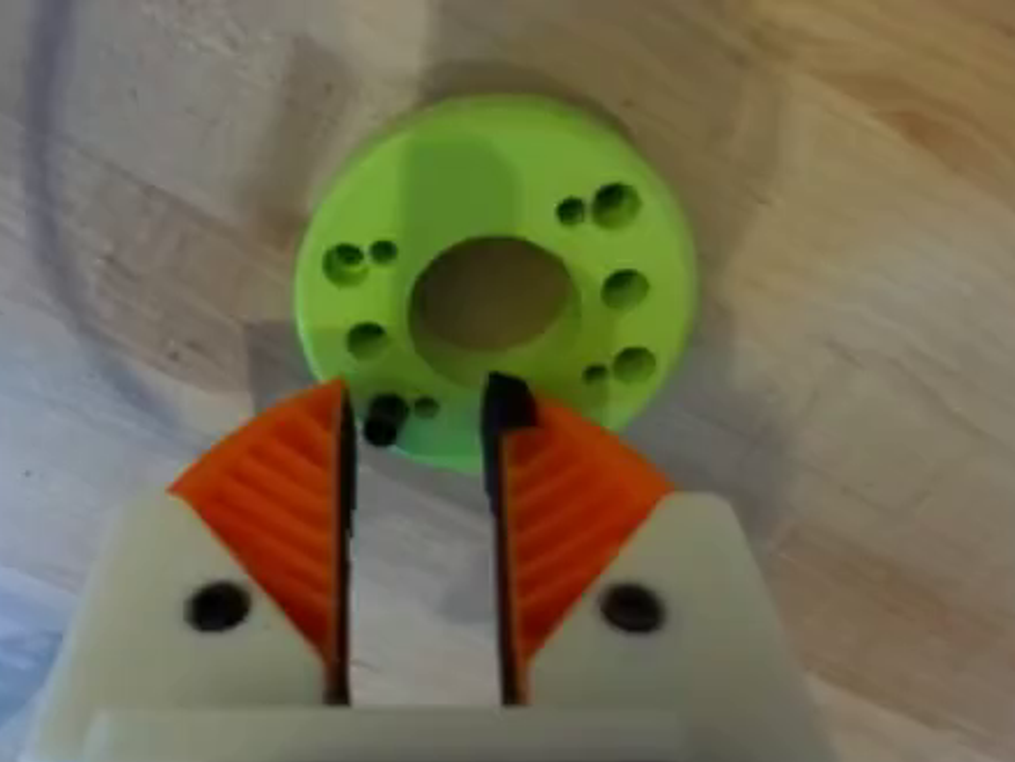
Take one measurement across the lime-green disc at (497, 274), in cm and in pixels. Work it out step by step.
True size ≈ 9.3 cm
Edge pixels: (300, 334), (683, 219)
Size in pixels = √((683 - 300)² + (334 - 219)²) = 400 px
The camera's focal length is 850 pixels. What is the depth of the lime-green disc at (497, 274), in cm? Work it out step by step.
Distance = focal length × true size / size in pixels = 850 × 9.3 / 400 = 19.8 cm
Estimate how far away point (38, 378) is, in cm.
22.7
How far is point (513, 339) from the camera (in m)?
0.220
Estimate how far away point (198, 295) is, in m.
0.213
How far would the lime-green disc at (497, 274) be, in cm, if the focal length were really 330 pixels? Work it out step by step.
Distance = focal length × true size / size in pixels = 330 × 9.3 / 400 = 7.7 cm
